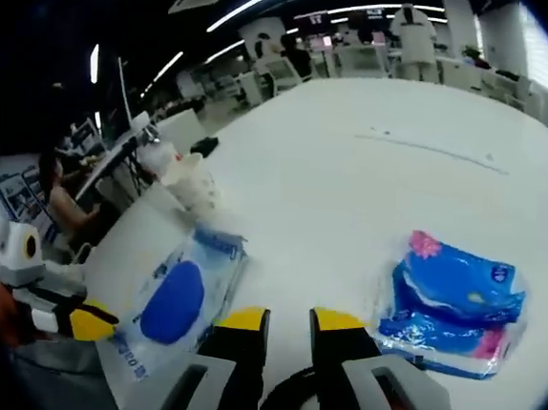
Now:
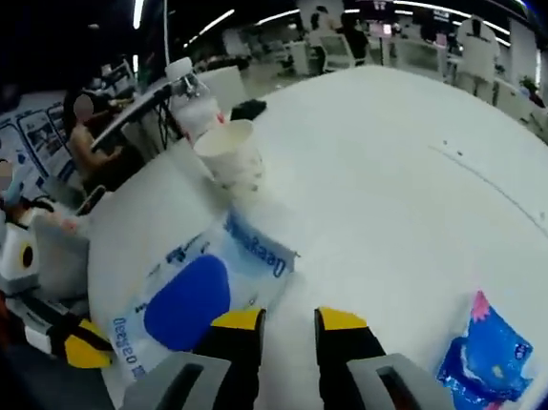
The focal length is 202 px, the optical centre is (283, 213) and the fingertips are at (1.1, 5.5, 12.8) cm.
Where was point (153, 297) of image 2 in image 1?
[145, 307]
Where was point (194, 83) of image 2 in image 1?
[154, 132]
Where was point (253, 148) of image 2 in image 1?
[204, 172]
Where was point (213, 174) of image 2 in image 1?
[179, 200]
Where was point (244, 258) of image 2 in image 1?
[210, 256]
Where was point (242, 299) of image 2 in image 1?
[211, 287]
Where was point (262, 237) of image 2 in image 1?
[219, 234]
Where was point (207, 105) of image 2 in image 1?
[166, 147]
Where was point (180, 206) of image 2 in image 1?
[158, 234]
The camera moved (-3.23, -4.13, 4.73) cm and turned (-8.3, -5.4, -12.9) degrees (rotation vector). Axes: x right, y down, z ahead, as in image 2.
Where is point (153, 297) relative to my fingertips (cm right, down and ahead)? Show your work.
Match in image 1: (145, 307)
Lens distortion: large, but it mostly cancels out here
With the camera's turn undone = (145, 307) rotated by (8.3, 5.4, 12.9) degrees = (164, 242)
Disparity in y = 242 - 297 = -55 px
Pixels from centre = 242 - 213 = 29 px
Depth = (focal length * move down - pixels from centre * move ahead) / disparity = (202 * (-4.13) - 29 * 4.73) / (-55) = (-834.26 - 137.17) / (-55) = -971.43 / (-55) = 17.7 cm
Right of the camera: about -14.6 cm
Down from the camera: about 9.5 cm
From the fingertips = (right, down, depth) - fingertips = (-14.6, 9.5, 17.7) - (1.1, 5.5, 12.8) = (-15.7, 4.0, 4.9) cm
Between the fingers? no
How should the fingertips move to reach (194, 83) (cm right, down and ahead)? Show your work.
Match in image 1: (154, 132)
Lens distortion: too large to triangulate
Depth: about 18.4 cm
Right of the camera: about -10.5 cm
Down from the camera: about -15.3 cm
From the fingertips = (right, down, depth) - fingertips = (-10.5, -15.3, 18.4) - (1.1, 5.5, 12.8) = (-11.6, -20.8, 5.6) cm
Between the fingers? no
